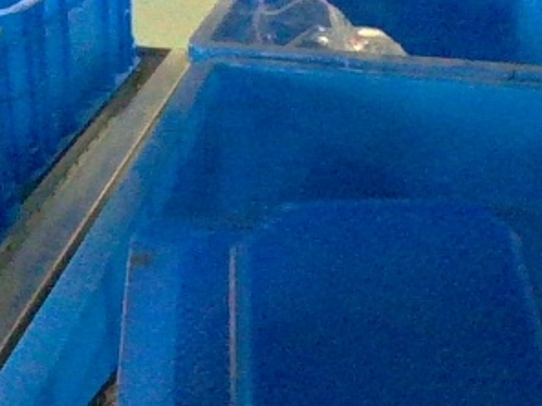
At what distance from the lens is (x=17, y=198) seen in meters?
0.632

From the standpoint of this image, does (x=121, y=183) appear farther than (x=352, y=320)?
Yes

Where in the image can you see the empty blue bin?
(436,134)

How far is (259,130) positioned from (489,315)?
1.561ft

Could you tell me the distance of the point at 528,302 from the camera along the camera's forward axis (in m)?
0.070

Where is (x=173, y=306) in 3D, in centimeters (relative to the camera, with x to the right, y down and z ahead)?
(-0.9, 1.0, 7.1)

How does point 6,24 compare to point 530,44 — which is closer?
point 6,24

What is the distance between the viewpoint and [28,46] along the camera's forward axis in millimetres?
651

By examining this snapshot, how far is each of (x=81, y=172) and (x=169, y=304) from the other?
0.654 m

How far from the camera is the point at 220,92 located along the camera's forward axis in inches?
20.62

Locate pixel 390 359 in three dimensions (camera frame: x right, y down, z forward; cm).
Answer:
(1.1, 1.4, 6.6)

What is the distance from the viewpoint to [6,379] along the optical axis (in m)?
0.225

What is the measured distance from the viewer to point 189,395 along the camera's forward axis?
0.066m

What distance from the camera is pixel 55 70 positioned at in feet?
2.375

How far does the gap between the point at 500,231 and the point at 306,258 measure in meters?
0.021

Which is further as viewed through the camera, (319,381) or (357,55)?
(357,55)

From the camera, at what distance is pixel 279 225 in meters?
0.075

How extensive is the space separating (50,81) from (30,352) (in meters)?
0.516
